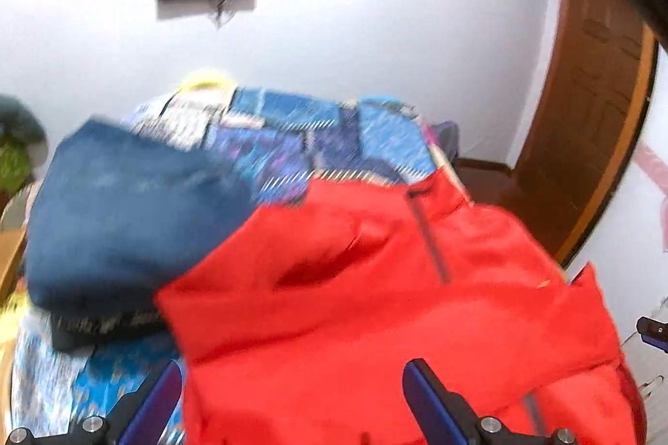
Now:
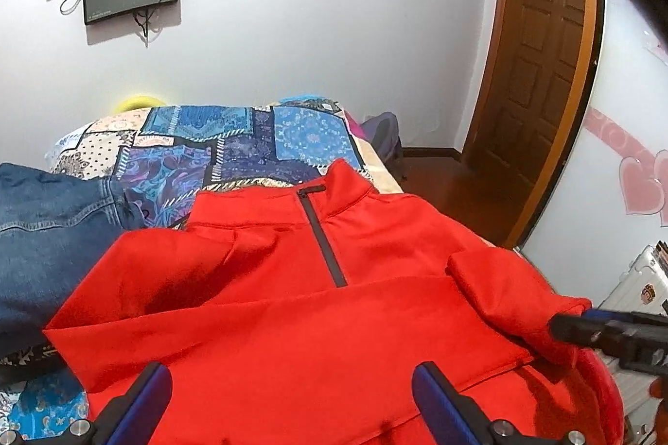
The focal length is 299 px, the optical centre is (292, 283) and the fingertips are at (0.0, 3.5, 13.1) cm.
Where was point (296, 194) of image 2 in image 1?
[406, 193]
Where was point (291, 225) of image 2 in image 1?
[402, 222]
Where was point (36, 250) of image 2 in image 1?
[148, 210]
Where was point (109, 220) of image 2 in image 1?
[226, 191]
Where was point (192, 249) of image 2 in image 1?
[326, 231]
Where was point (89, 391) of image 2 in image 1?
[196, 361]
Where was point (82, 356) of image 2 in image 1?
[199, 325]
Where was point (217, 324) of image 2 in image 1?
[342, 305]
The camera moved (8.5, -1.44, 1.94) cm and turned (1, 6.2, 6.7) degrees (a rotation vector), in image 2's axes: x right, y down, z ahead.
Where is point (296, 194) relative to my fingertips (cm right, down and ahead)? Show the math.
Match in image 1: (406, 193)
Lens distortion: too large to triangulate
Estimated depth ≈ 34.4 cm
Right of the camera ≈ 0.5 cm
Down from the camera ≈ -10.6 cm
From the fingertips = (right, down, depth) − fingertips = (0.5, -10.6, 34.4) − (0.0, 3.5, 13.1) = (0.5, -14.1, 21.3) cm
Between the fingers? no
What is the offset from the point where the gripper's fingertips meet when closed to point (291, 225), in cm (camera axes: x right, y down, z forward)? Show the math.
Match in image 1: (402, 222)
Lens distortion: too large to triangulate
Estimated depth ≈ 32.1 cm
Right of the camera = (x − centre x) × depth / focal length = (291 − 292) × 32.1 / 299 = -0.1 cm
Down from the camera = (y − centre y) × depth / focal length = (225 − 283) × 32.1 / 299 = -6.2 cm
From the fingertips = (right, down, depth) − fingertips = (-0.1, -6.2, 32.1) − (0.0, 3.5, 13.1) = (-0.1, -9.7, 19.0) cm
Between the fingers? no
